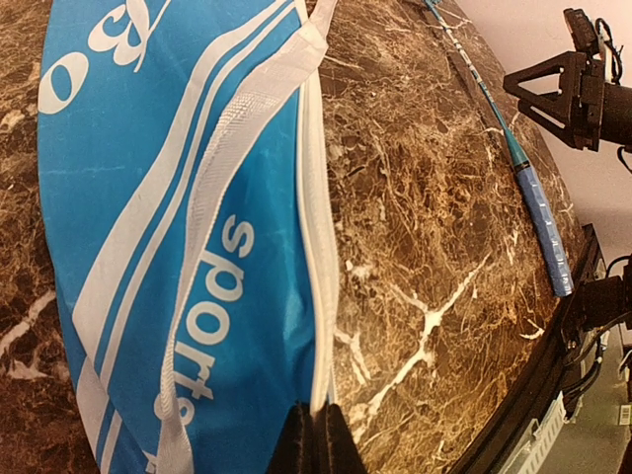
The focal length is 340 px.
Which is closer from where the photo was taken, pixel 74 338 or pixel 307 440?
pixel 307 440

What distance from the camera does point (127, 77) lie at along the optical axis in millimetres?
152

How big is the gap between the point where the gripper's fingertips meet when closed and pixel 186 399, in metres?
0.07

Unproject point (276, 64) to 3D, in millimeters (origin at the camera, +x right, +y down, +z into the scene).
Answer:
(-20, -111, 198)

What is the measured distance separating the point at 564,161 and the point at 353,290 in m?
0.52

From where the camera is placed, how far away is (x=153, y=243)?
0.461 ft

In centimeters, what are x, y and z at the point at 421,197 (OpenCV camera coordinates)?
(8.6, -3.1, 24.6)

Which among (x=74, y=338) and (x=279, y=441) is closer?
(x=279, y=441)

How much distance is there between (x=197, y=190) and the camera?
0.15 metres

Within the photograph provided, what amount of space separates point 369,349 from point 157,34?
227 millimetres

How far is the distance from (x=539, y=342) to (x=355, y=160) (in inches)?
10.62

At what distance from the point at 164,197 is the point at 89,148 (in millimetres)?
48

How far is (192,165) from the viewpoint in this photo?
15.6 centimetres

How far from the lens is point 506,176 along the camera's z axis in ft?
1.07

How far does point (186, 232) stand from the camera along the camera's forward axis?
14.8 cm

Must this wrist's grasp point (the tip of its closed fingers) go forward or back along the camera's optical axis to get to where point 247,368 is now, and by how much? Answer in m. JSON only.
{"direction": "forward", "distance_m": 0.045}

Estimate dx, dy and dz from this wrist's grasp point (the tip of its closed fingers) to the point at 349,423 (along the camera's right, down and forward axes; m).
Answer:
(0.021, 0.052, 0.081)

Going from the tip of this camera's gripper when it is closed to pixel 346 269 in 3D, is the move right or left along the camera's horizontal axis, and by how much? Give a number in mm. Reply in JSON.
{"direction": "right", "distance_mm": 20}

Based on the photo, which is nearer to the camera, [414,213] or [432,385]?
[432,385]

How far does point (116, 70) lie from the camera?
0.15 m

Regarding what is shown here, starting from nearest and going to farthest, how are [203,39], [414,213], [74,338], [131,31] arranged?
[74,338], [131,31], [203,39], [414,213]

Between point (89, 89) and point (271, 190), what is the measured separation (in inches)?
4.48

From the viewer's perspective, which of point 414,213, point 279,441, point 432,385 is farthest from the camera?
point 414,213

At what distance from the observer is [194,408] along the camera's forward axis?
132 mm

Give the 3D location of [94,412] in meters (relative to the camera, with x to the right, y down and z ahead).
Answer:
(-0.094, 0.076, 0.115)

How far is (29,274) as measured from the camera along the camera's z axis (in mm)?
120

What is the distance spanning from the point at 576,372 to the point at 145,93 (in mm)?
526
